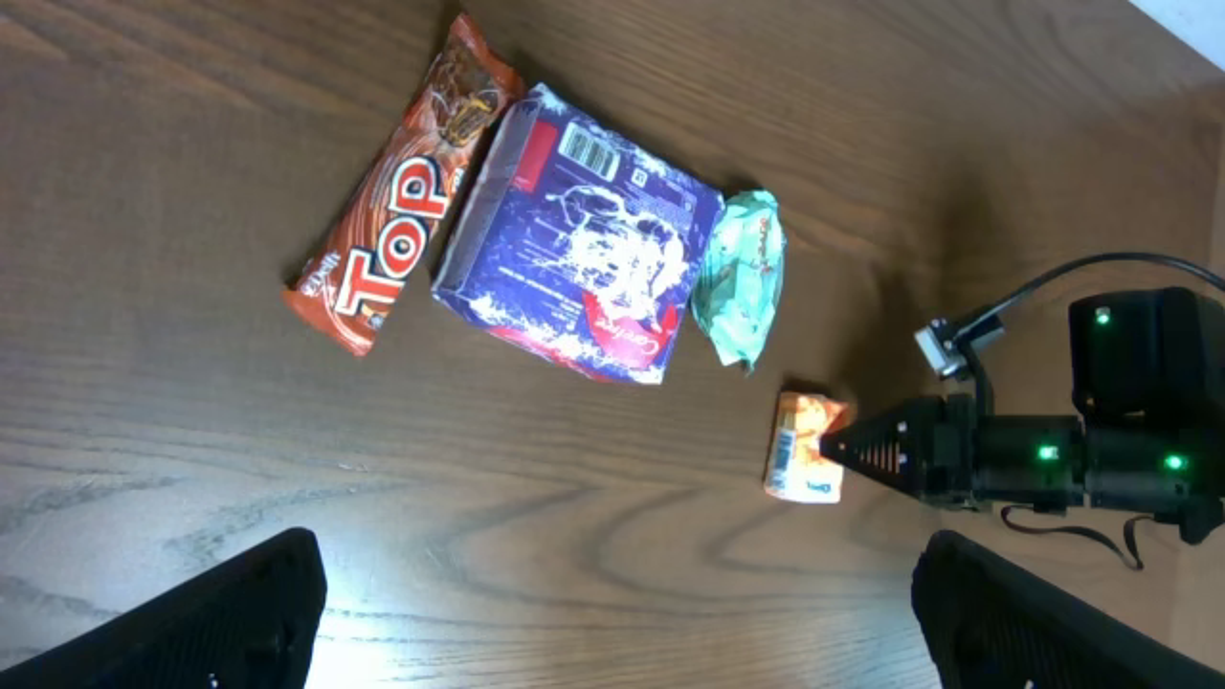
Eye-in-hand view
Question: I need the 3D location of the orange snack pack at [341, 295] in the camera's coordinate frame (x right, y down, z forward). What is it in m?
Answer: [-0.135, -0.024, 0.302]

Question: Along the camera axes (x right, y down, z forward), how far is the barcode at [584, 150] from the camera in each direction? Give signed values in m.
Answer: [-0.017, -0.100, 0.317]

